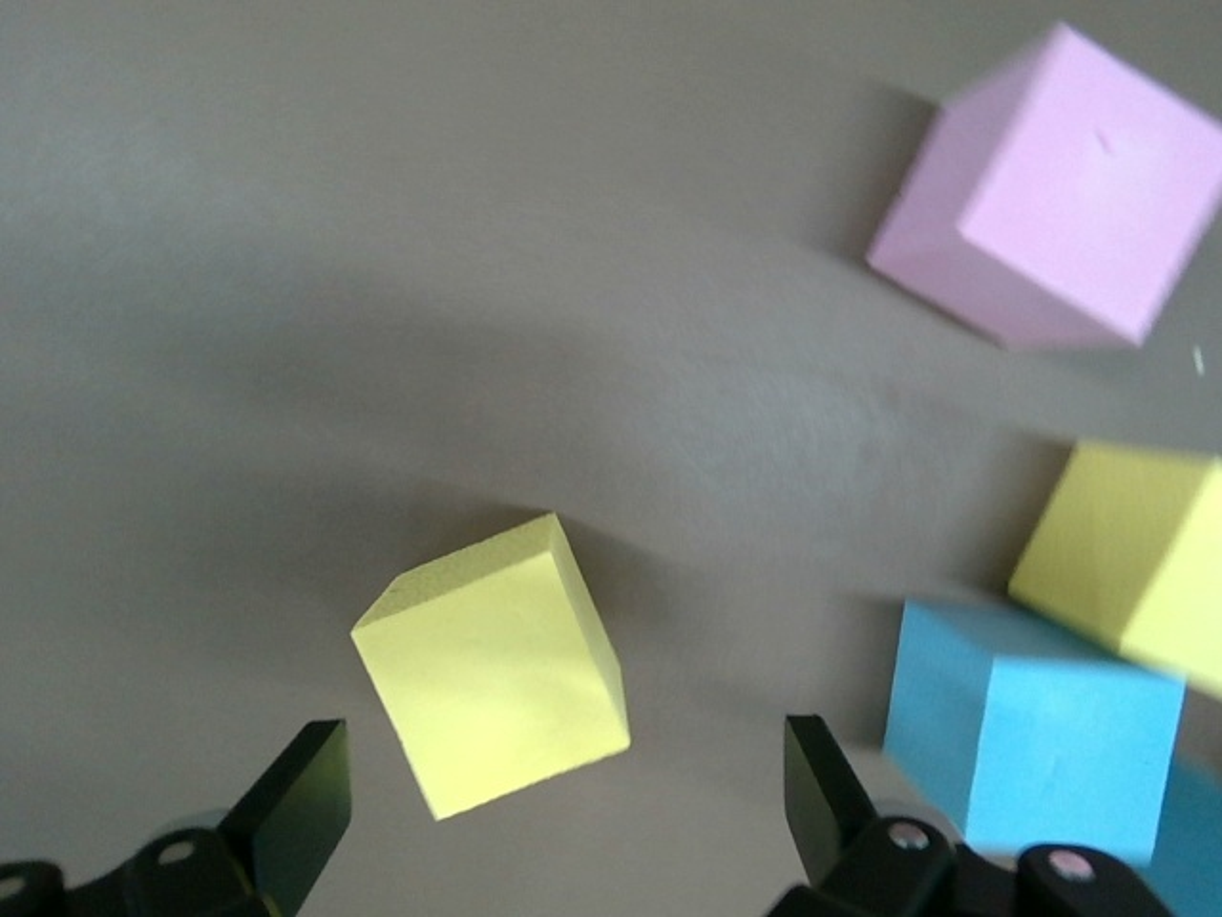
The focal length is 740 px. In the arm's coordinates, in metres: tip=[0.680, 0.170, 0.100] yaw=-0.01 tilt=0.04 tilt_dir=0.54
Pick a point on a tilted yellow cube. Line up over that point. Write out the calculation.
Tilted yellow cube: pixel (493, 667)
Where the gripper would land: (570, 659)
Offset right in the image ≈ -0.022 m
Offset up in the image ≈ -0.001 m
Image right, in the arm's axes = (cos(yaw), sin(yaw)) = (cos(-0.01), sin(-0.01)) = (1.000, -0.010)
Image up, in the arm's axes = (-sin(yaw), cos(yaw)) = (0.010, 1.000)
Move = offset right × image right + offset up × image up = -0.022 × (1.000, -0.010) + (-0.001) × (0.010, 1.000) = (-0.022, -0.001) m
Goal = tip + move = (0.680, 0.170) + (-0.022, -0.001) = (0.658, 0.169) m
Distance to move = √((-0.022)² + (-0.001)²) = 0.022 m
Lined up to begin with (within 0.02 m)? 0.022 ≥ 0.02, so no
